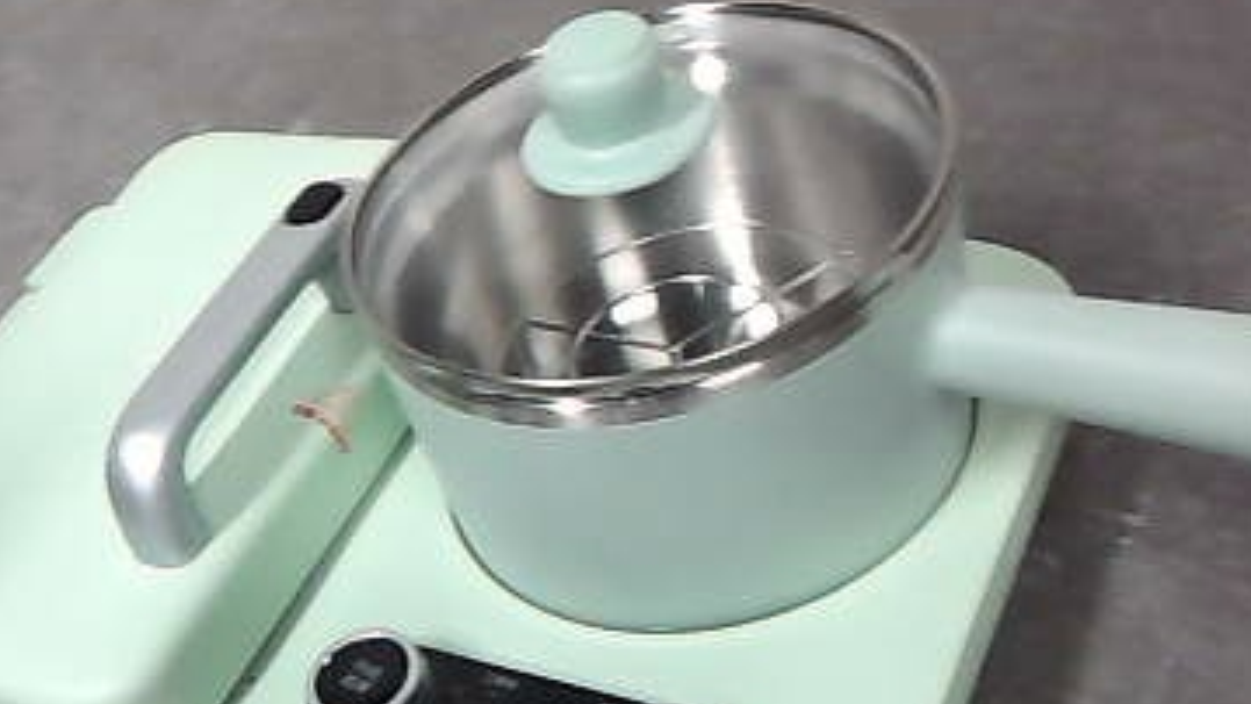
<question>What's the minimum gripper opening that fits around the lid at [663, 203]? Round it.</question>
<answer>Approx. 9 centimetres</answer>
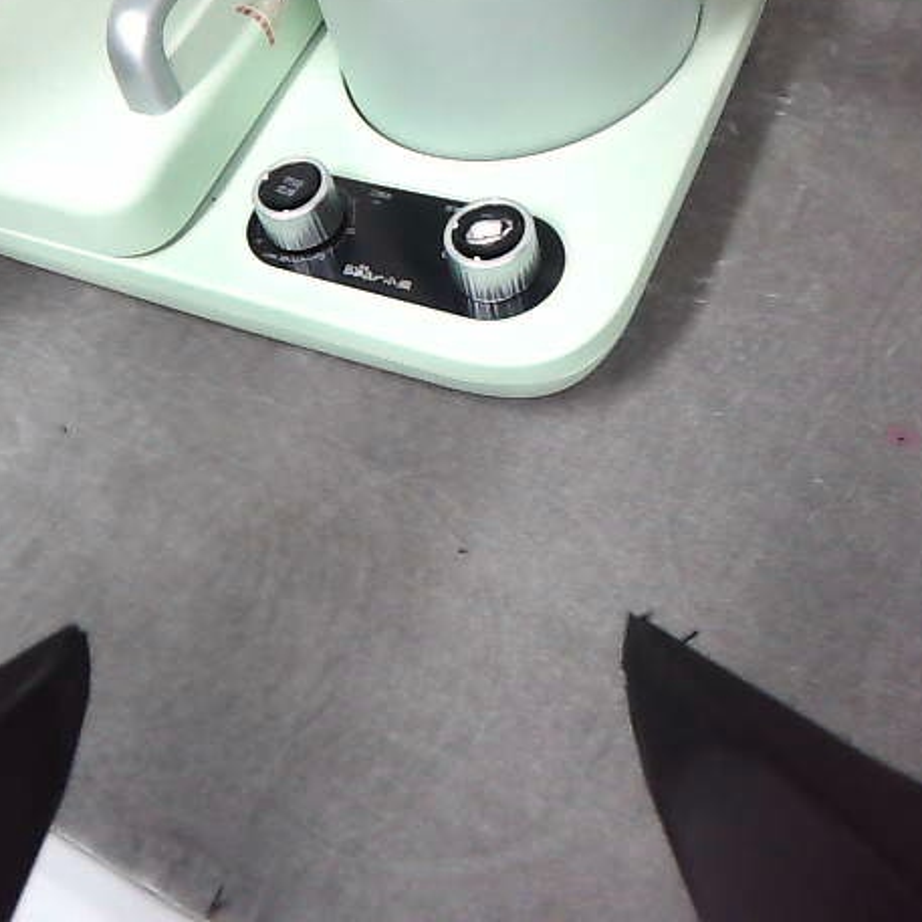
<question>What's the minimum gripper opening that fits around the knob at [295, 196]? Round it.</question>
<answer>Approx. 3 centimetres</answer>
